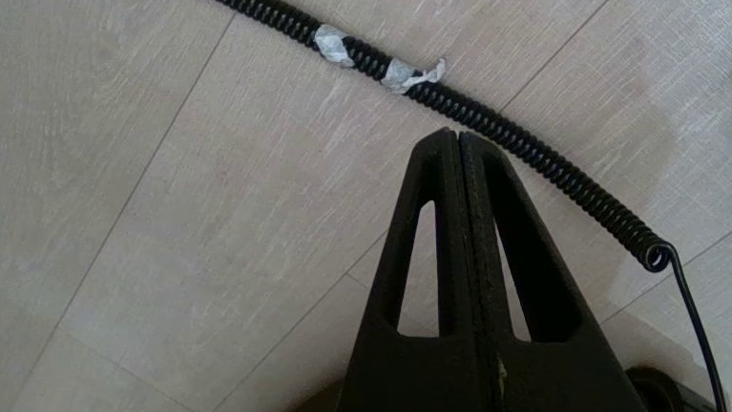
Q1. How far would I have to move to get from pixel <462, 113> to pixel <26, 272> in a straight line?
1) 12.4 centimetres
2) 53.3 centimetres
3) 25.7 centimetres
4) 6.0 centimetres
A1. 2

Q2. What distance is pixel <26, 272> from the camera at?
1) 70.3 centimetres
2) 38.4 centimetres
3) 128.9 centimetres
A2. 1

Q3. From this vantage point, how far off is pixel <414, 308>?
1) 100.8 centimetres
2) 180.0 centimetres
3) 56.4 centimetres
A3. 3

Q4. Identify the one closer to the camera: pixel <155, 288> or pixel <224, 119>.
1) pixel <224, 119>
2) pixel <155, 288>
A4. 1

